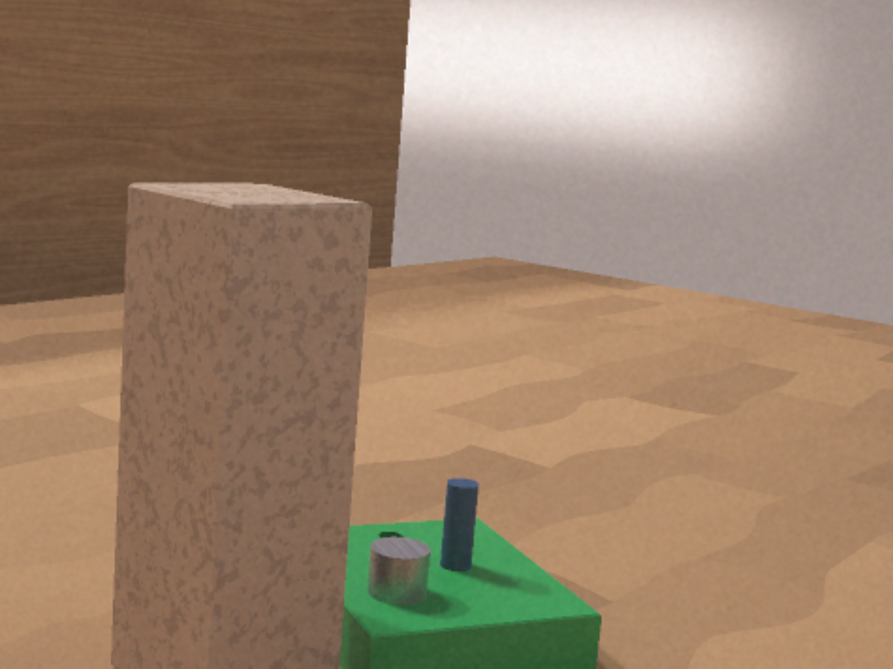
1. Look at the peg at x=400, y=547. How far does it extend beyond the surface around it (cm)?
1.1
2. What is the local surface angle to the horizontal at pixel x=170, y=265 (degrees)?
90
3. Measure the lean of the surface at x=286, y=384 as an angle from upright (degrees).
0
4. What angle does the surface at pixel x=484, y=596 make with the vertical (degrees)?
90
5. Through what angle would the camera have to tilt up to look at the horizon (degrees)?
11
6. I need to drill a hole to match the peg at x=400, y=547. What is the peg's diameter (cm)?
1.4
